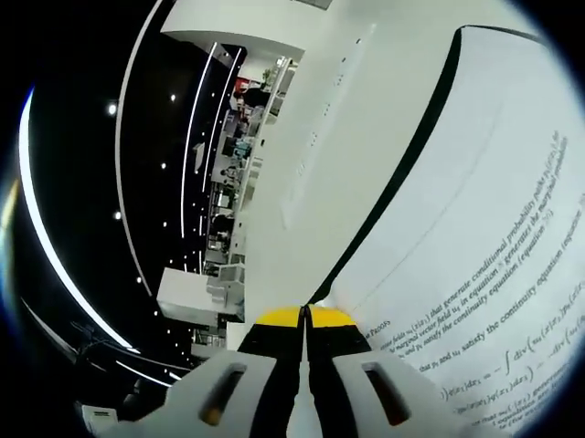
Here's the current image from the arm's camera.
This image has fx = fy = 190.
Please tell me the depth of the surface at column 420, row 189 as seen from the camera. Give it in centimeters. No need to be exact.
7 centimeters
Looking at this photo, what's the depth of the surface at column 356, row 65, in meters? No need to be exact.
0.14 meters
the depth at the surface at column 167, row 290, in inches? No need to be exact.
134 inches
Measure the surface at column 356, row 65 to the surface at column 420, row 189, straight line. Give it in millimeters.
164 millimeters
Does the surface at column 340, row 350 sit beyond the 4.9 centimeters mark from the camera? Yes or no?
yes
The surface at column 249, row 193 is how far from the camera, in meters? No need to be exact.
2.79 meters
